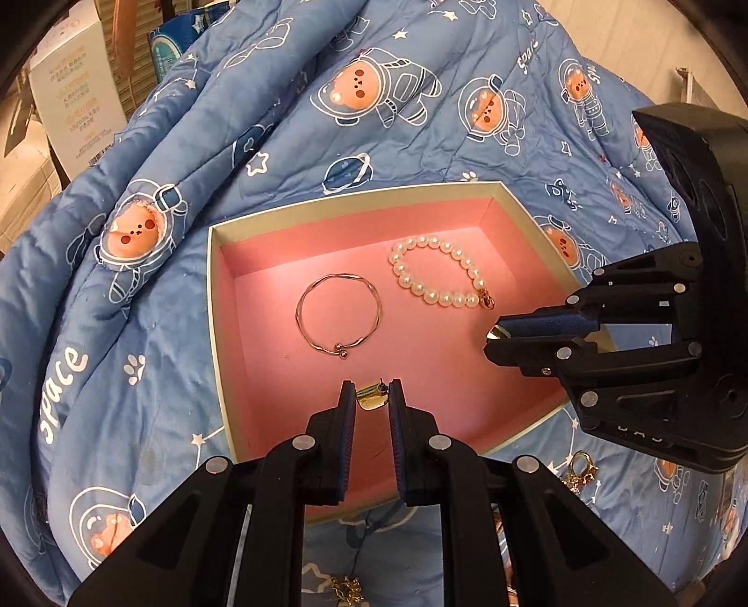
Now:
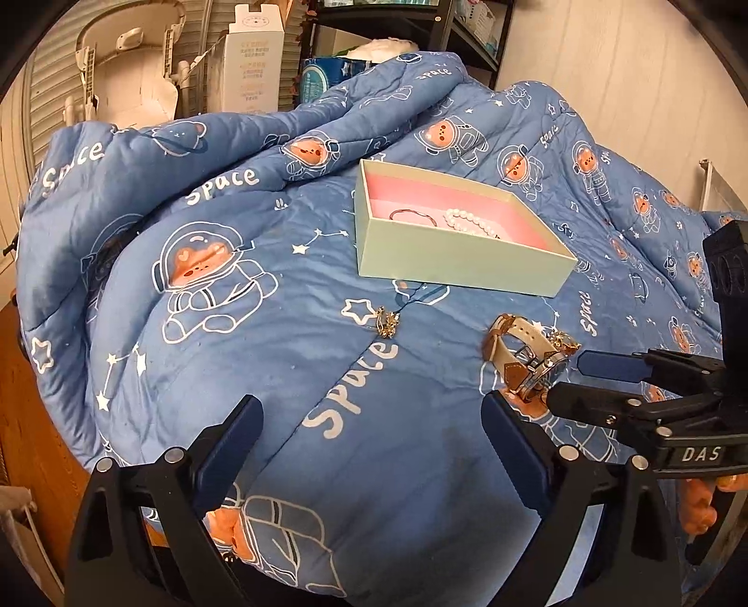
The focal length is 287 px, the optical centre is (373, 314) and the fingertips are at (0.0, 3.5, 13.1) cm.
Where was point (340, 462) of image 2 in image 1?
out of view
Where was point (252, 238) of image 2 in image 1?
[131, 488]
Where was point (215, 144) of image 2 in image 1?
[13, 344]
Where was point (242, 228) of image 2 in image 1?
[115, 478]
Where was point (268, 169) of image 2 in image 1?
[88, 327]
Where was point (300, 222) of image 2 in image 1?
[168, 427]
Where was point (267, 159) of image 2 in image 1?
[82, 301]
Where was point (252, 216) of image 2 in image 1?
[111, 444]
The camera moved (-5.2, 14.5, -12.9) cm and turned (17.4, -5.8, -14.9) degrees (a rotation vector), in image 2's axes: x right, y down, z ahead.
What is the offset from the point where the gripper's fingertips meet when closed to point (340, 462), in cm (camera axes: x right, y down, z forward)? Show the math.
In image 1: out of view, so can't triangulate
Depth ≈ 11.1 cm
Right of the camera ≈ -1.4 cm
Down from the camera ≈ 6.4 cm
From the fingertips = (right, down, depth) − fingertips = (-1.4, 6.4, 11.1) − (0.0, 3.5, 13.1) = (-1.4, 2.9, -2.0) cm
Between the fingers? no
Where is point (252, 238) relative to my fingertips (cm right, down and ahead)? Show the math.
In image 1: (131, 488)
Lens distortion: too large to triangulate
Depth ≈ 20.6 cm
Right of the camera ≈ -9.5 cm
Down from the camera ≈ -6.0 cm
From the fingertips = (right, down, depth) − fingertips = (-9.5, -6.0, 20.6) − (0.0, 3.5, 13.1) = (-9.5, -9.5, 7.5) cm
Between the fingers? no
